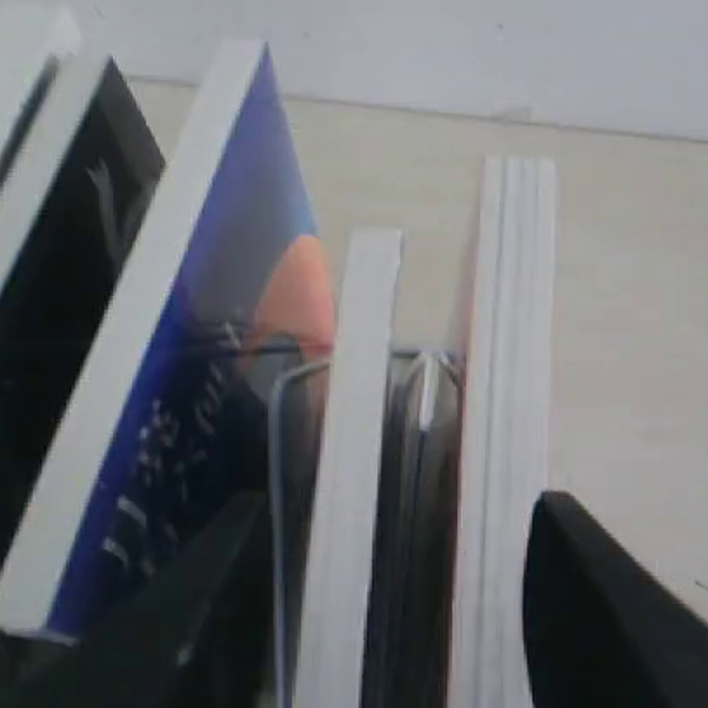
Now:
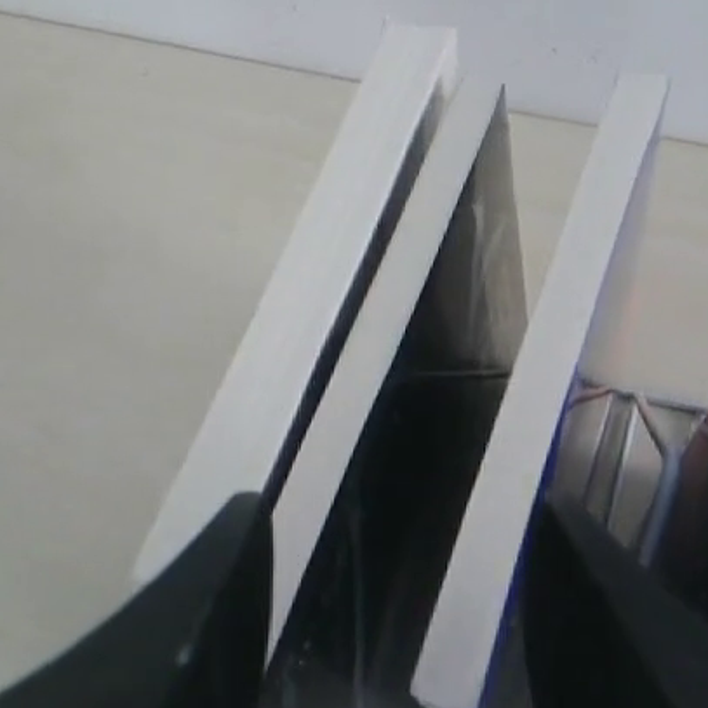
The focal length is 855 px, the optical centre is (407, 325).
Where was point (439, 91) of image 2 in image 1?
[53, 66]
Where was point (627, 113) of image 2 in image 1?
[222, 77]
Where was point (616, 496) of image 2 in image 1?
hidden
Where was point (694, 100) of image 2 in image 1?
[408, 72]
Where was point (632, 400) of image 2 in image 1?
hidden
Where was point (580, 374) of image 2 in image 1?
[190, 318]
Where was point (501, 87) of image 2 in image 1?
[109, 59]
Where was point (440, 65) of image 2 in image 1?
[51, 42]
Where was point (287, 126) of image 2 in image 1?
hidden
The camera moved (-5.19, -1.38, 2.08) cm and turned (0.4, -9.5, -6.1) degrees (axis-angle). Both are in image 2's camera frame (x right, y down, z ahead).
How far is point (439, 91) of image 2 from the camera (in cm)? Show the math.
Same point in image 1: (53, 66)
Lens distortion: small
Without the rotation = (53, 66) rotated by (-0.4, 9.5, 6.1) degrees = (237, 58)
Disparity in x = 237 - 439 = -202 px
Pixels from centre = 237 - 407 = -170 px
Depth = (focal length * move right - pixels from centre * move ahead) / disparity = (855 * (-5.19) - (-170) * 2.08) / (-202) = (-4437.45 - (-353.6)) / (-202) = -4083.85 / (-202) = 20.2 cm
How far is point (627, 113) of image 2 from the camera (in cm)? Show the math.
Same point in image 1: (222, 77)
Lens distortion: small
Without the rotation = (222, 77) rotated by (-0.4, 9.5, 6.1) degrees = (393, 78)
Disparity in x = 393 - 627 = -234 px
Pixels from centre = 393 - 407 = -14 px
Depth = (focal length * move right - pixels from centre * move ahead) / disparity = (855 * (-5.19) - (-14) * 2.08) / (-234) = (-4437.45 - (-29.12)) / (-234) = -4408.33 / (-234) = 18.8 cm
